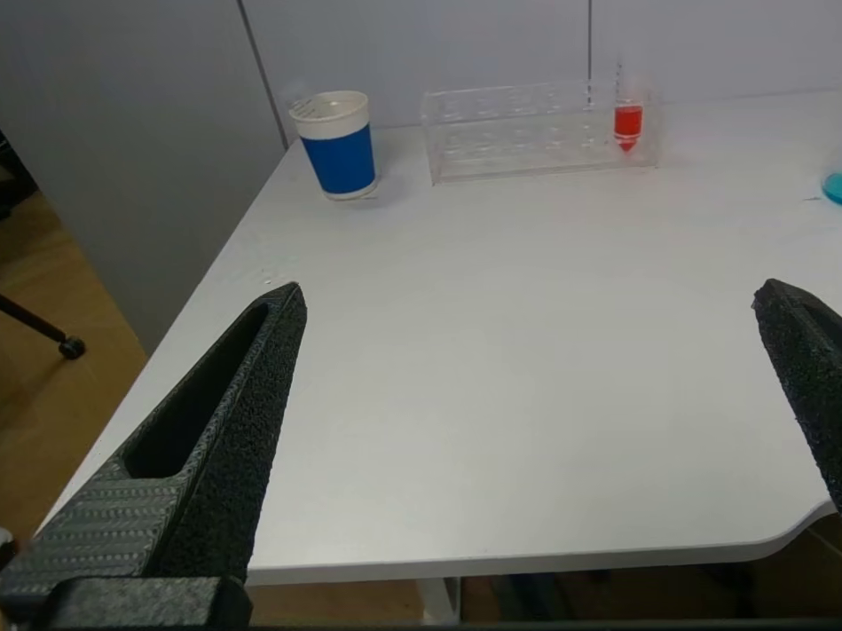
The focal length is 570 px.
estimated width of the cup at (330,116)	0.064 m
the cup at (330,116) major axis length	0.114 m
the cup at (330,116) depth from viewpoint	0.550 m
